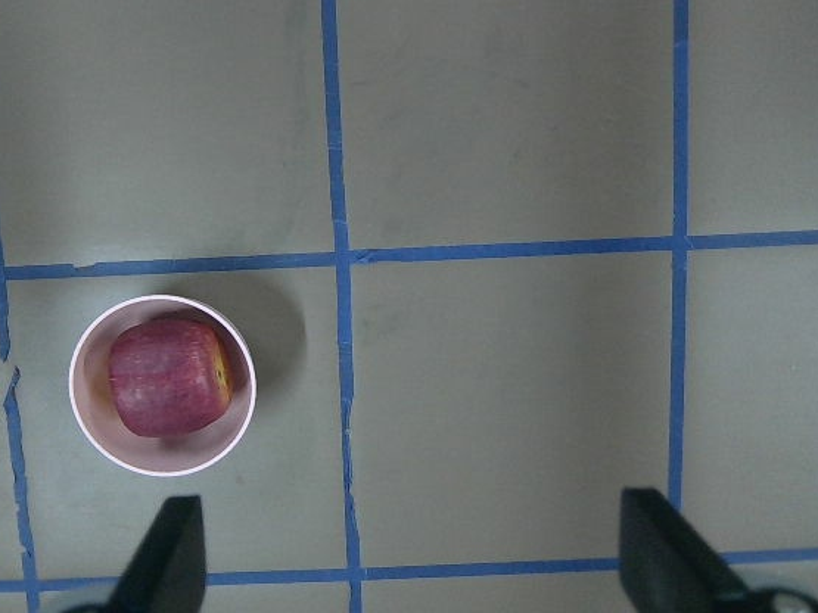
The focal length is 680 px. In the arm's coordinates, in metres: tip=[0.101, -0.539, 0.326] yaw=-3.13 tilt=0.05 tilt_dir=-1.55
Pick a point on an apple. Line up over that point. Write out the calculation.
Apple: pixel (168, 370)
Going straight down, the gripper lands at: (378, 316)
Gap right in the image ≈ -0.131 m
Gap up in the image ≈ -0.020 m
Image right, in the arm's axes = (cos(yaw), sin(yaw)) = (cos(-3.13), sin(-3.13)) = (-1.000, -0.012)
Image up, in the arm's axes = (-sin(yaw), cos(yaw)) = (0.012, -1.000)
Move = gap right × image right + gap up × image up = -0.131 × (-1.000, -0.012) + (-0.020) × (0.012, -1.000) = (0.131, 0.022) m
Goal = tip + move = (0.101, -0.539) + (0.131, 0.022) = (0.232, -0.517) m
Length of the move = √(0.131² + 0.022²) = 0.133 m
Lined up already (within 0.02 m)? 0.133 ≥ 0.02, so no
